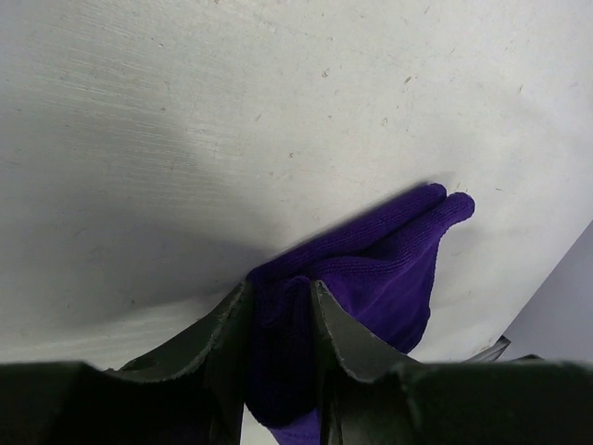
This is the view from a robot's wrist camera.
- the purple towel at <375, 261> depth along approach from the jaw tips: 24 mm.
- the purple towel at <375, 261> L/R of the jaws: Right.
